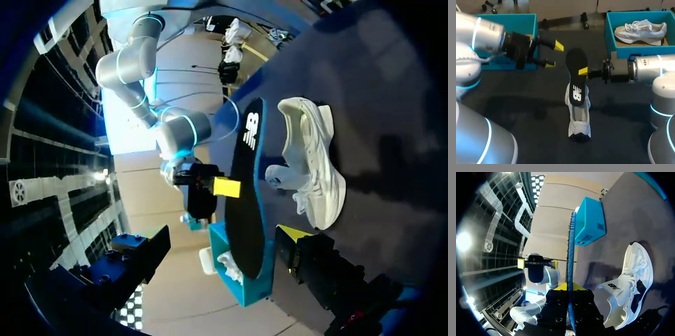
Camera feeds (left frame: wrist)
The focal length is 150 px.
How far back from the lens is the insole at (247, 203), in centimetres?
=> Close to 18.6 cm.
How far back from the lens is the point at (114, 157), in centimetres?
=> Close to 180.2 cm.
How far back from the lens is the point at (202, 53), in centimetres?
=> Close to 200.4 cm.
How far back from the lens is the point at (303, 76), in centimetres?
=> Close to 29.3 cm.
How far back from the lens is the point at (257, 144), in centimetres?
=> Close to 17.5 cm.
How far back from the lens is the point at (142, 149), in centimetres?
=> Close to 170.4 cm.
